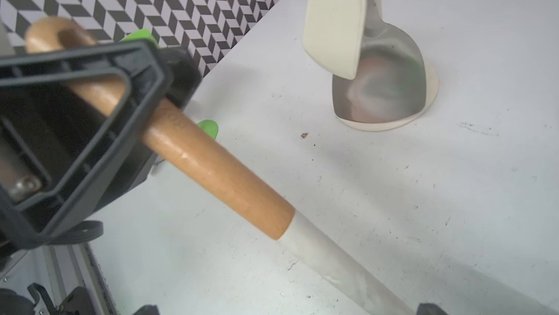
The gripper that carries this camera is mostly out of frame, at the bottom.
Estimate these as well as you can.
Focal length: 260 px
> Lateral offset, tool tip to the handle at column 208, row 160?
1. 0.027 m right
2. 0.027 m left
2
> Tell me whether the hand should shift up or down, as the wrist camera sees it, to point at the handle at column 208, row 160.
1. up
2. down
1
> How far should I advance the hand so its fingertips are level with the handle at column 208, row 160?
1. 0.027 m
2. 0.014 m
1
